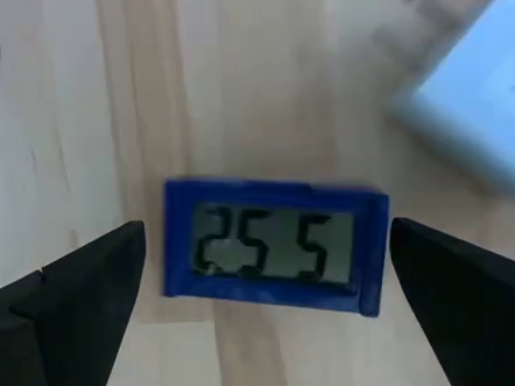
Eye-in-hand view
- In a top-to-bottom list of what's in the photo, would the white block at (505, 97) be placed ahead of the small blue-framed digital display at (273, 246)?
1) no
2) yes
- 2)
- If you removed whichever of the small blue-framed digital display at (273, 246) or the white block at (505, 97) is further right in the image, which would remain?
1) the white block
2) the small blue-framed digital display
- 2)
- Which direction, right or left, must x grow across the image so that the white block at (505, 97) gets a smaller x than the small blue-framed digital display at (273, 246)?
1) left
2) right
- 1)
